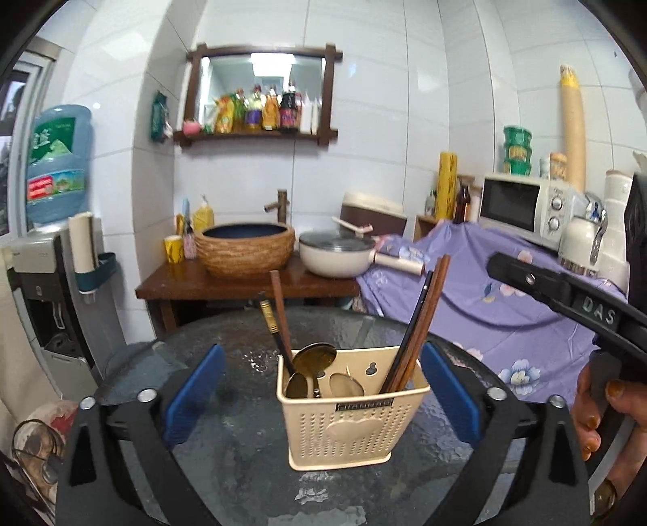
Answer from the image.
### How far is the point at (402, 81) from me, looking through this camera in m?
about 1.02 meters

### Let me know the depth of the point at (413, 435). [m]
about 0.29 meters

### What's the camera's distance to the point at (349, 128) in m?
about 1.08 meters

